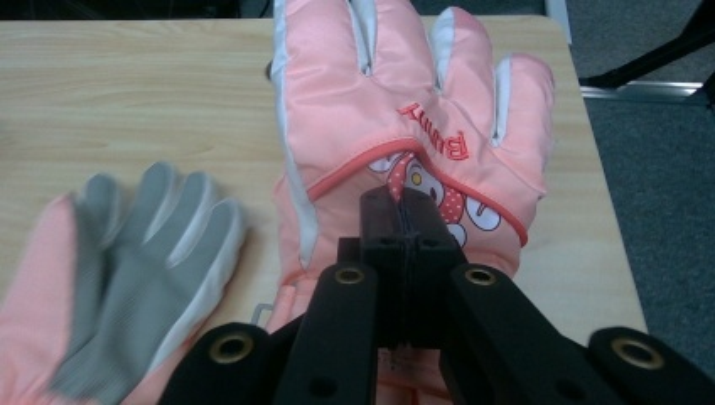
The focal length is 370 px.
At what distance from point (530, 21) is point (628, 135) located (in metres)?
0.891

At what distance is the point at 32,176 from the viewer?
30.0 centimetres

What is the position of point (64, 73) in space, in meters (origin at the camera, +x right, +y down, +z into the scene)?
(-0.304, -0.134, 0.379)

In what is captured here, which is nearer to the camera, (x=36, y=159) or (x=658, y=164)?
(x=36, y=159)

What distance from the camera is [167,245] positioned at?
220mm

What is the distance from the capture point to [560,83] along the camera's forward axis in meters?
0.302

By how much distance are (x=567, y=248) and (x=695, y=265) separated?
2.845 feet

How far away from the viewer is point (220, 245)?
0.715 ft

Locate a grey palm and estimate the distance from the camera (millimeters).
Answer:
(127,253), 214 millimeters

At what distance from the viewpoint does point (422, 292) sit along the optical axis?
0.260 ft

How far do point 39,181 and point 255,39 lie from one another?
231 mm

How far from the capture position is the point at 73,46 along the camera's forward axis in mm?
406

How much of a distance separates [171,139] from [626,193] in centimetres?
104.0

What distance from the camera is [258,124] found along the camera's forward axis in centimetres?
30.7

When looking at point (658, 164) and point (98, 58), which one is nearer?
point (98, 58)

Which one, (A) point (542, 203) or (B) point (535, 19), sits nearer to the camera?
(A) point (542, 203)

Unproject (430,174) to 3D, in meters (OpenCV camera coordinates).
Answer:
(0.025, -0.009, 0.126)

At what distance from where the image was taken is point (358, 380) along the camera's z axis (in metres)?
0.048
